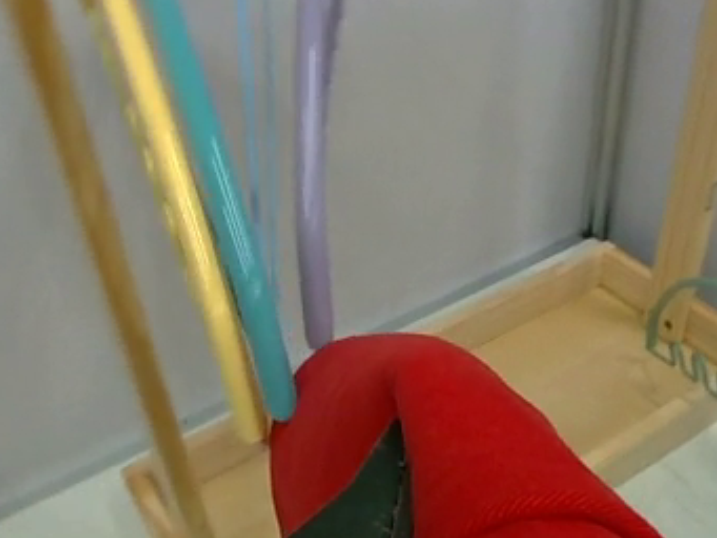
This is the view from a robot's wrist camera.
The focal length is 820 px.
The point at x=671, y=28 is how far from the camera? 84.4 cm
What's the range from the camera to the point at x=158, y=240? 73.2 cm
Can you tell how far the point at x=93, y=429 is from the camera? 78.1 cm
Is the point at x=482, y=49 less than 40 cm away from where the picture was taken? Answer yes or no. no
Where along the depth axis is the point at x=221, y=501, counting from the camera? 72.0 cm
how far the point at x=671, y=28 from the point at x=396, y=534 86.6 cm
